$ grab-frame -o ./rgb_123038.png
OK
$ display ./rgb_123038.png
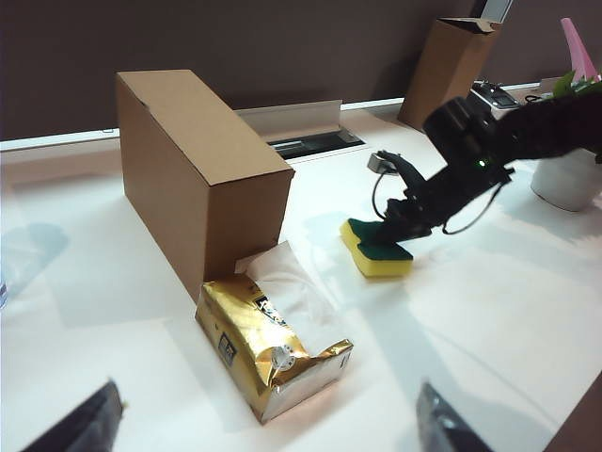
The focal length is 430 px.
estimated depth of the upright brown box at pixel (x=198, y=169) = 37.8 centimetres
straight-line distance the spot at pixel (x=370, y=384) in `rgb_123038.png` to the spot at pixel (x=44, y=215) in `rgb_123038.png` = 43.8 centimetres
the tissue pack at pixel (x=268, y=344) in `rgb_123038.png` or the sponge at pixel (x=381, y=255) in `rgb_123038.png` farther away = the sponge
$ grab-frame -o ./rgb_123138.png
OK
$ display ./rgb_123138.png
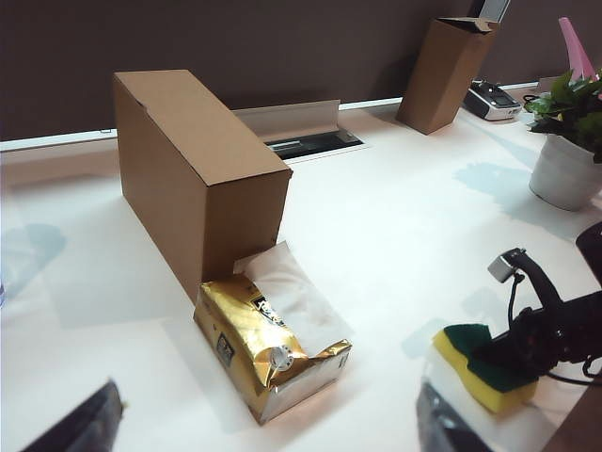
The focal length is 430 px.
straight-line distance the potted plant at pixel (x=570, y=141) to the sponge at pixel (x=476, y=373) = 55.7 centimetres
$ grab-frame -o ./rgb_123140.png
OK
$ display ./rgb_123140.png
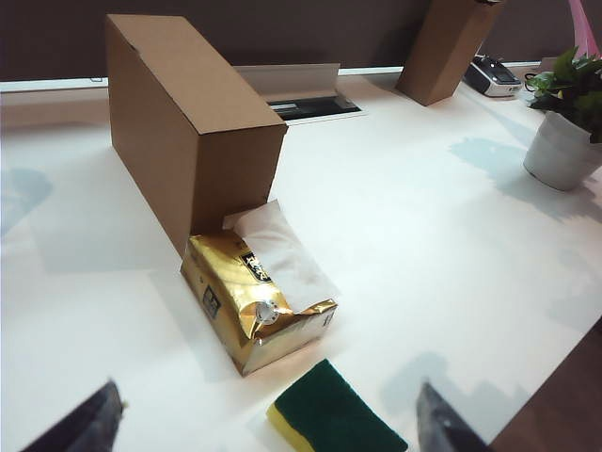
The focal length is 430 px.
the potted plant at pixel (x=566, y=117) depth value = 80.6 centimetres
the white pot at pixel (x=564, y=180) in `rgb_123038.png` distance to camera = 84.8 centimetres
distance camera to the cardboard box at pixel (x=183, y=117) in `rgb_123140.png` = 37.0 centimetres
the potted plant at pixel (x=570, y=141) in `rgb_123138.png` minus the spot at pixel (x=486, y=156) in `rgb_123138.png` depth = -20.6 centimetres
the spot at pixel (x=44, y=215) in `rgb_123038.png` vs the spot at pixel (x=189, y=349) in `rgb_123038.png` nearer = the spot at pixel (x=189, y=349) in `rgb_123038.png`
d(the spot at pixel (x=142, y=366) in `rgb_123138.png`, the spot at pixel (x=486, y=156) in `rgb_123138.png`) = 89.0 centimetres
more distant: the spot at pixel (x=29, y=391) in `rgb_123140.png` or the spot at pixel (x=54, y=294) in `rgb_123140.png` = the spot at pixel (x=54, y=294) in `rgb_123140.png`
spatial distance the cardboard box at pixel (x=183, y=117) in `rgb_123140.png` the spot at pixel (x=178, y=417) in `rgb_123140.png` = 25.2 centimetres
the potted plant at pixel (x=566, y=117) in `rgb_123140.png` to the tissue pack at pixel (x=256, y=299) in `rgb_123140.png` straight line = 73.1 centimetres
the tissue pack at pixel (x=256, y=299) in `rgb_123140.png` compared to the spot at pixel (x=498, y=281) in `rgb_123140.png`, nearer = the tissue pack at pixel (x=256, y=299) in `rgb_123140.png`
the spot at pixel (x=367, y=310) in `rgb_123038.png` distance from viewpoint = 53.3 centimetres
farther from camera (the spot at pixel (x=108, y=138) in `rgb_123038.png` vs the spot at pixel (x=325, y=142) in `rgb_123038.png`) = the spot at pixel (x=325, y=142) in `rgb_123038.png`
